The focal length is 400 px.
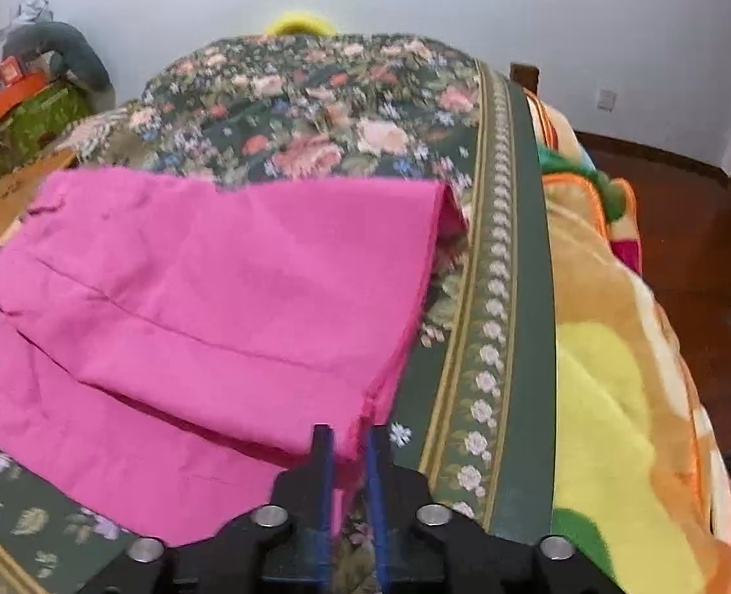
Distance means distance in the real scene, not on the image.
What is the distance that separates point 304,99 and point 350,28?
3.727 feet

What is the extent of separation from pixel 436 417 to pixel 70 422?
18.7 centimetres

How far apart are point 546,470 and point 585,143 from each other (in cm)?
181.7

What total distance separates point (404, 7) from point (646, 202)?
118.3 centimetres

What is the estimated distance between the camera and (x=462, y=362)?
21.2cm

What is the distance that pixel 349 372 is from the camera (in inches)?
7.45

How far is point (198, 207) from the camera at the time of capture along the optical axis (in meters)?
0.263

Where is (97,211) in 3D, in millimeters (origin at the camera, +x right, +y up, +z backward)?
(-197, 70, -245)

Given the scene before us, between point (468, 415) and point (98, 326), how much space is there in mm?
211

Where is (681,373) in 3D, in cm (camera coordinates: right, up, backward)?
(22.0, -4.5, -20.9)

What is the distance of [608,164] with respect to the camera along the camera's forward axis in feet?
4.783

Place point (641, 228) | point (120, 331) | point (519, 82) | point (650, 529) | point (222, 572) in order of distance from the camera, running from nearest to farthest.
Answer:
1. point (222, 572)
2. point (650, 529)
3. point (120, 331)
4. point (519, 82)
5. point (641, 228)

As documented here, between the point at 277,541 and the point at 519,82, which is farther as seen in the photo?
the point at 519,82

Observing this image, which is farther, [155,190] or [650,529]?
[155,190]

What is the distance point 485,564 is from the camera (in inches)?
2.32

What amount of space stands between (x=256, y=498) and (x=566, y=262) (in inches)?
10.25

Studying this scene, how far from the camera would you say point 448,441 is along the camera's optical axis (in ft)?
0.586

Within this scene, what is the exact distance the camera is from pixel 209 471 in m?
0.149

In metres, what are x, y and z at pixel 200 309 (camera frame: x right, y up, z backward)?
(-0.093, -0.006, -0.212)

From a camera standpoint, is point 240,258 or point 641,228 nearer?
point 240,258

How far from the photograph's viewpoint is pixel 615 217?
32.0 centimetres

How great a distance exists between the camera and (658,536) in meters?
0.133

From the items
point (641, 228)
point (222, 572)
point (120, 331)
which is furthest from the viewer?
point (641, 228)
